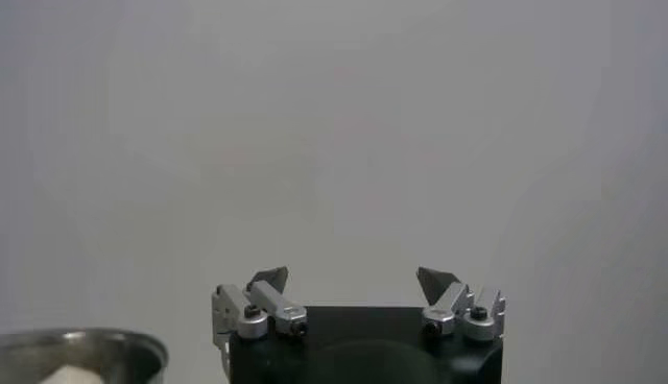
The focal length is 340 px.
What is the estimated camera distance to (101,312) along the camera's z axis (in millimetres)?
623

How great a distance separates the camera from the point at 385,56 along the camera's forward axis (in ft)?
1.827

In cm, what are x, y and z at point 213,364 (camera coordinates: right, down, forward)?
(-20.6, 28.4, 56.3)

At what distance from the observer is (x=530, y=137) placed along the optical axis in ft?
1.581

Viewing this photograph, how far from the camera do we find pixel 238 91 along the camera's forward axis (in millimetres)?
617

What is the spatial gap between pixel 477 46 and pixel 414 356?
518mm

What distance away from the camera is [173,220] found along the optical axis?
24.06 inches

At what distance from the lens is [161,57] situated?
0.663 m

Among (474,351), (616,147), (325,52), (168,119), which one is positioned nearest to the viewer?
(474,351)

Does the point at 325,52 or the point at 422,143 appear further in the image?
the point at 325,52

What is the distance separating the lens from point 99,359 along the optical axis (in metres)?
0.413

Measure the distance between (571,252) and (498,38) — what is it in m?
0.327

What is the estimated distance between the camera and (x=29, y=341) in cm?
41.3

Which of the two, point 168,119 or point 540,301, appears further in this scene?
point 168,119

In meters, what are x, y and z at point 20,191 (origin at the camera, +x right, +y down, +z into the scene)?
(-0.658, -0.004, 0.703)

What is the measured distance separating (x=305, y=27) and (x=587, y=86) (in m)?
0.449

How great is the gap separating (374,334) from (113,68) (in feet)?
2.554

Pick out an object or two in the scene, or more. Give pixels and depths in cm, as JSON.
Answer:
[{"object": "steamer", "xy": [85, 355], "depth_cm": 41.6}]
